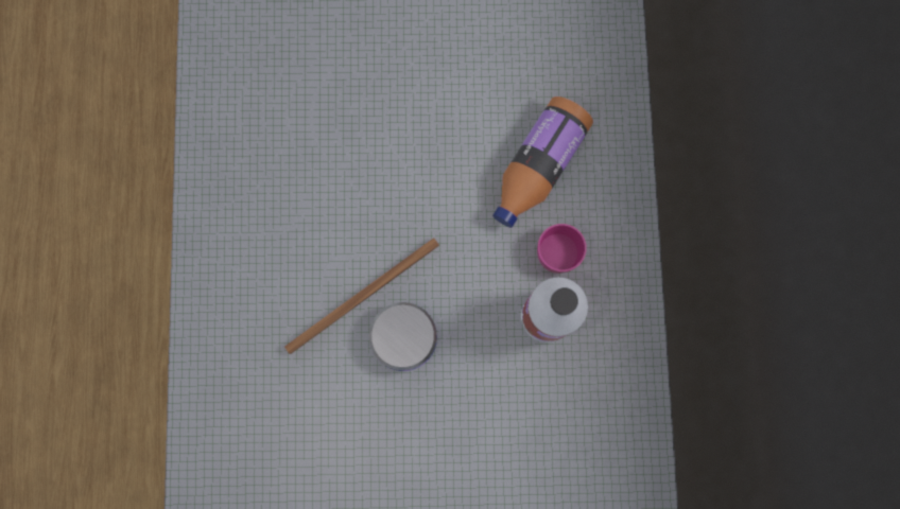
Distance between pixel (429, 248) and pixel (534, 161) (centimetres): 17
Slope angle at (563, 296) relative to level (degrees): 0
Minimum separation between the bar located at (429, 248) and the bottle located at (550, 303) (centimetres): 13
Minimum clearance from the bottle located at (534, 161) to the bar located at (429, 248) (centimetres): 8
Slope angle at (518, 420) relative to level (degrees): 0
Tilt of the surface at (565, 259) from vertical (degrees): 90
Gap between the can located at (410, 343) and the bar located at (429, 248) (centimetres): 3
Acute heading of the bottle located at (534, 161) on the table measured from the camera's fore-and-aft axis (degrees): 29
